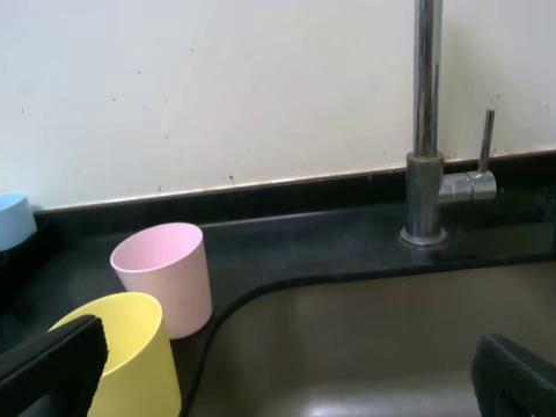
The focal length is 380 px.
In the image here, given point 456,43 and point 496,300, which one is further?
point 456,43

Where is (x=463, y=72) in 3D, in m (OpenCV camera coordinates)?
(0.221, -0.162, 0.444)

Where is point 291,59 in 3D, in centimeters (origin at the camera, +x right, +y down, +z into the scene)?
(1.6, -17.4, 44.6)

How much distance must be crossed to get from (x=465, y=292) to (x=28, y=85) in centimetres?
54.4

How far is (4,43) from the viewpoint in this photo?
45.5cm

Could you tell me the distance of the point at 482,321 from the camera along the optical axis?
306 mm

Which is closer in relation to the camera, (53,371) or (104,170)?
(53,371)

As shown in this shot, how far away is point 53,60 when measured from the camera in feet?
1.51

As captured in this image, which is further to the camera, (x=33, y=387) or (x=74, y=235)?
(x=74, y=235)

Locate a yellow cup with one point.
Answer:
[130,352]

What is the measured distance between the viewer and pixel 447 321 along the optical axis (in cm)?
31.1

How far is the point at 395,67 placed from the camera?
445 millimetres

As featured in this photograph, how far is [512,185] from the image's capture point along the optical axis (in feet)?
1.57

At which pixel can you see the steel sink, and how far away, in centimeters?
(407,349), 30.2 centimeters

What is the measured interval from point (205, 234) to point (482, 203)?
0.35 m

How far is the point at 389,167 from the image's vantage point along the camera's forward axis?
1.606ft

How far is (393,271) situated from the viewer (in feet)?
1.14

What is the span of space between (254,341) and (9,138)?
16.85 inches

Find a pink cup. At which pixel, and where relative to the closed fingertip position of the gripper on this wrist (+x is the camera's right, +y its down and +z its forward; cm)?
[161,276], offset (-9.4, 1.7, 20.1)

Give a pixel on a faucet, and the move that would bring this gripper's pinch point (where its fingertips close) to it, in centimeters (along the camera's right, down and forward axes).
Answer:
[424,129], offset (14.1, -11.4, 27.3)

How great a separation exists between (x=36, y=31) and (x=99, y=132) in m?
0.13
